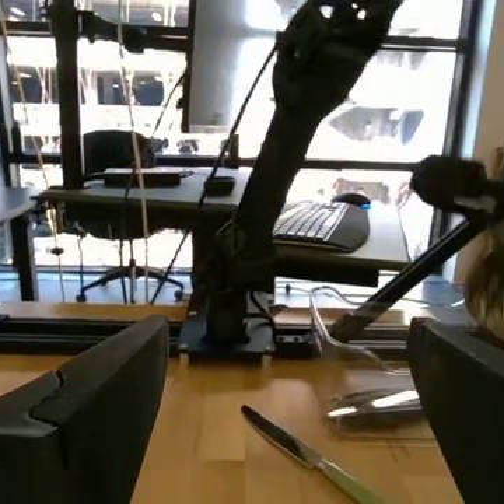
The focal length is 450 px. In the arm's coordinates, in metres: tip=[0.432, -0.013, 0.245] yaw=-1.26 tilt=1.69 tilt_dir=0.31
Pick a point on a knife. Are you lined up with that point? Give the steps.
Knife: at (304, 455)
Where the gripper would land if it went straight down: below the picture
Offset right in the picture ≈ 0.057 m
Offset up in the picture ≈ 0.274 m
Picture right, in the arm's axes = (cos(yaw), sin(yaw)) = (cos(-1.26), sin(-1.26)) = (0.306, -0.952)
Picture up, in the arm's axes = (-sin(yaw), cos(yaw)) = (0.952, 0.306)
Move = offset right × picture right + offset up × picture up = 0.057 × (0.306, -0.952) + 0.274 × (0.952, 0.306) = (0.278, 0.030) m
Goal = tip + move = (0.432, -0.013) + (0.278, 0.030) = (0.710, 0.017) m
Distance to move = √(0.278² + 0.030²) = 0.280 m
Lined up (within 0.02 m)? 0.280 ≥ 0.02, so no
